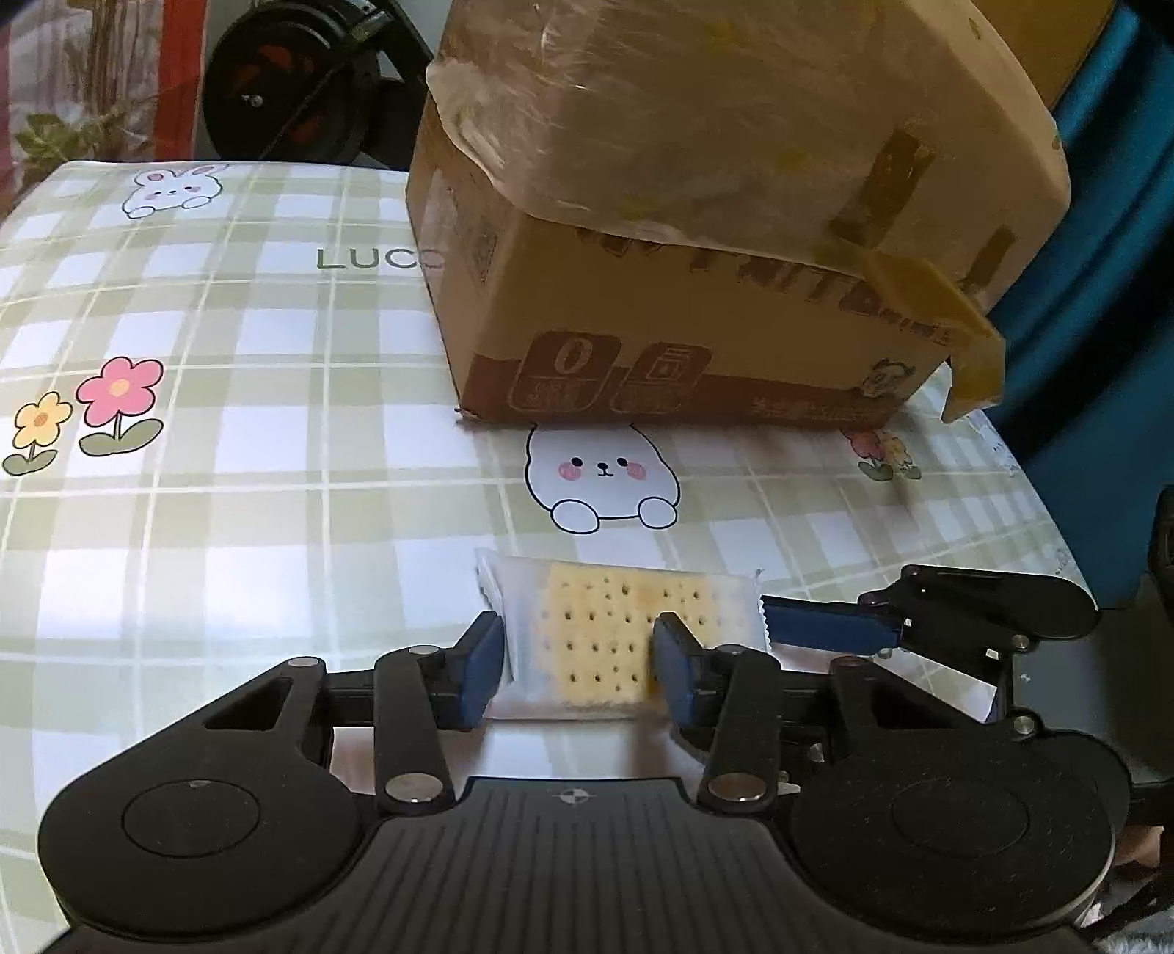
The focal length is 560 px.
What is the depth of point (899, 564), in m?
0.278
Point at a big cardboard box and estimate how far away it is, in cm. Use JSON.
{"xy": [705, 220], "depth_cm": 15.4}
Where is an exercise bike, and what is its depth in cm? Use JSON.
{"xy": [295, 81], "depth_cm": 77.8}
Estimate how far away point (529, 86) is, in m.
0.122
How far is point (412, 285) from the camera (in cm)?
26.2
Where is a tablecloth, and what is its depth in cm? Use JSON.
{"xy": [219, 456], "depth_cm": 17.3}
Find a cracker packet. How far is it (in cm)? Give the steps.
Location: (613, 633)
Edges: (622, 566), (622, 715)
Size in the image = 715 − 566 = 149 px
Physical size ≈ 4.6 cm
Depth = focal length × physical size / size in the image = 560 × 4.6 / 149 = 17.3 cm
